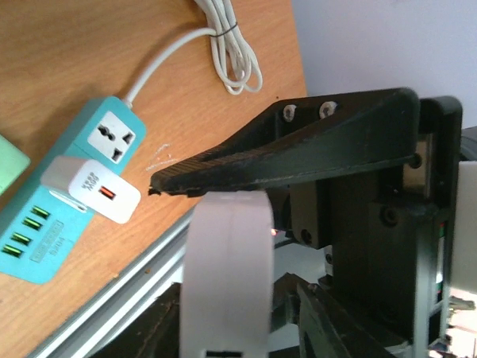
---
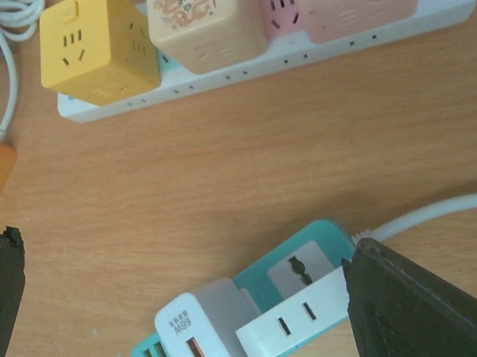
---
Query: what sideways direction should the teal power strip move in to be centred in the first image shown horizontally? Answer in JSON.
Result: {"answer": "right"}
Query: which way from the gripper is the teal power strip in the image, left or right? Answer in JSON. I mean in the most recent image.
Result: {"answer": "right"}
